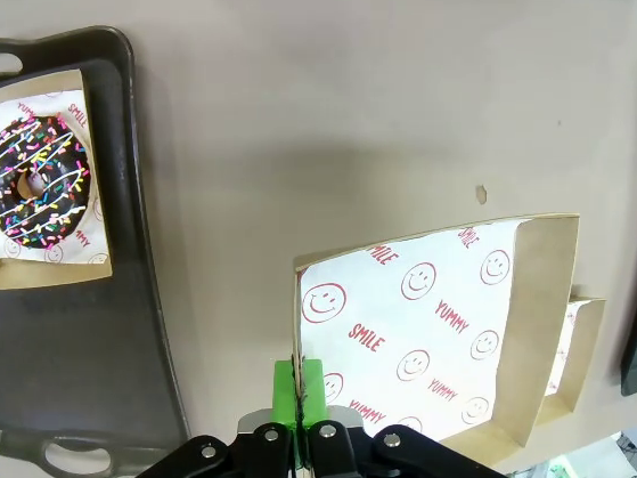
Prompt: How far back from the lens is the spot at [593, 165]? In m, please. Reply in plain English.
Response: 0.324 meters or so.

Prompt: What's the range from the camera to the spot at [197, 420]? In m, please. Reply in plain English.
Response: Close to 0.353 meters.

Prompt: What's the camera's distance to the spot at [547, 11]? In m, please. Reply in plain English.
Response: It's about 0.281 meters away.

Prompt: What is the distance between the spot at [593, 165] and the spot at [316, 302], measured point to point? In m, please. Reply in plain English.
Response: ~0.325 meters

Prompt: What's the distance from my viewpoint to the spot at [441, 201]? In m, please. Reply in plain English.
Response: The depth is 0.319 meters.

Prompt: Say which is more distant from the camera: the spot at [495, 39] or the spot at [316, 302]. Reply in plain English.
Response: The more distant is the spot at [495, 39].

